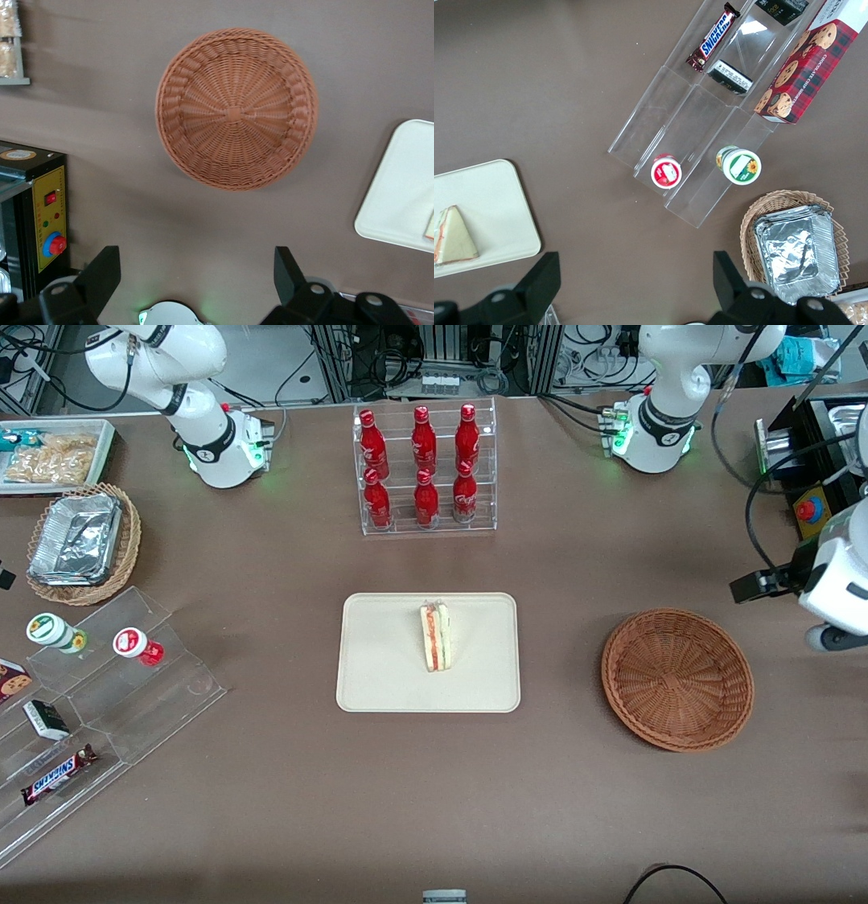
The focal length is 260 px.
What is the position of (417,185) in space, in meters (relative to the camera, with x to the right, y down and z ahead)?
(0.405, 0.039, 0.533)

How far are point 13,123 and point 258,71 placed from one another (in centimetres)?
55.1

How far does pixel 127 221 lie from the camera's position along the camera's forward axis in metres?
0.642

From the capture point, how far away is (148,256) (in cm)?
66.9

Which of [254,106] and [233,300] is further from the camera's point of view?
[233,300]

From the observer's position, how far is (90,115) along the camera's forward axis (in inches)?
22.22

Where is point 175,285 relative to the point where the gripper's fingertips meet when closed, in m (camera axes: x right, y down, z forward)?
(-0.101, 0.262, 0.526)

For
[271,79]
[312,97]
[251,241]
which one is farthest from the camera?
[251,241]

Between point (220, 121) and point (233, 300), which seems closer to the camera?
point (220, 121)

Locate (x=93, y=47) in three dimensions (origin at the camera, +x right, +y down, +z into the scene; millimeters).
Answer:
(-249, -236, 518)

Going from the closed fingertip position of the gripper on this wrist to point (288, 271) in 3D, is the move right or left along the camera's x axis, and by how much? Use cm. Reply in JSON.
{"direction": "right", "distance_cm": 4.3}

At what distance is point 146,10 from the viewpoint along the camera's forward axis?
0.486 meters

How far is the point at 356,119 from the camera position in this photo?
50.6 cm

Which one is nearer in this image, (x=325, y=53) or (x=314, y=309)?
(x=314, y=309)

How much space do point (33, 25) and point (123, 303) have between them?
27.74 inches

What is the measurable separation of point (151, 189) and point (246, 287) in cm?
34.8

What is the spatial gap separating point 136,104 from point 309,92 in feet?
1.116

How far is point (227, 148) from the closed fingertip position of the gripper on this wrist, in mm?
389

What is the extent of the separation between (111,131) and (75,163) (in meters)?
0.125

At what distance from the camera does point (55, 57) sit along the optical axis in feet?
1.746

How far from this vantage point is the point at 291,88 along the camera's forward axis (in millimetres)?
482

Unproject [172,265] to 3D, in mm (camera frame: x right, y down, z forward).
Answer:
(-120, 253, 669)

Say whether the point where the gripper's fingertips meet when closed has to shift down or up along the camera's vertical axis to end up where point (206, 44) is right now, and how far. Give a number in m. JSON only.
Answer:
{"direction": "up", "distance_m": 0.258}

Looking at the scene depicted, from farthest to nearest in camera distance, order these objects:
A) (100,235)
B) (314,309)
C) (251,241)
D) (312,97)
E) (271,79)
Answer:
(100,235)
(251,241)
(271,79)
(312,97)
(314,309)

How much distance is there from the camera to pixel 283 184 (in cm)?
56.6

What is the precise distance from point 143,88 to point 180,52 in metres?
0.129

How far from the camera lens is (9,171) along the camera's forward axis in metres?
0.488
